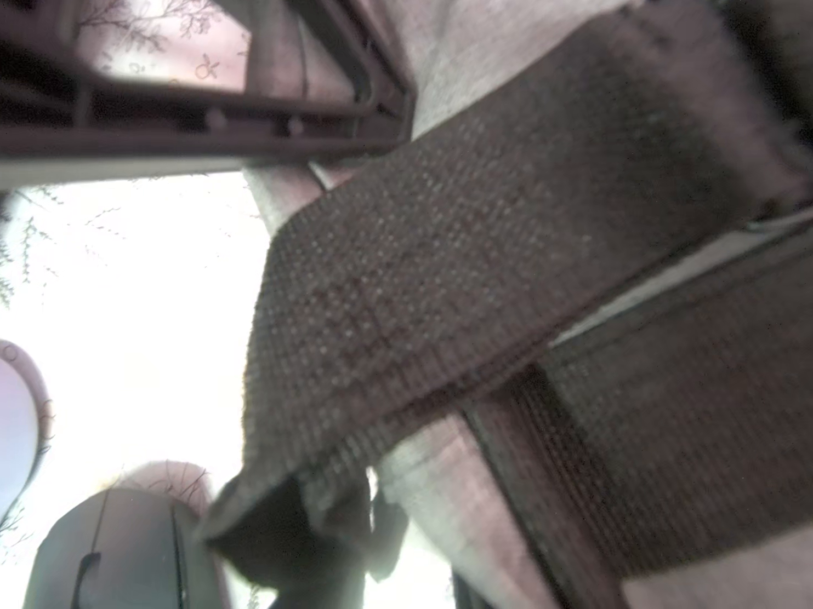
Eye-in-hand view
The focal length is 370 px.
I need to point straight at the black mouse. How much left/right, how much up/down? Give it in centimetres. No need to be exact. Spell it out. Left nine centimetres and down three centimetres
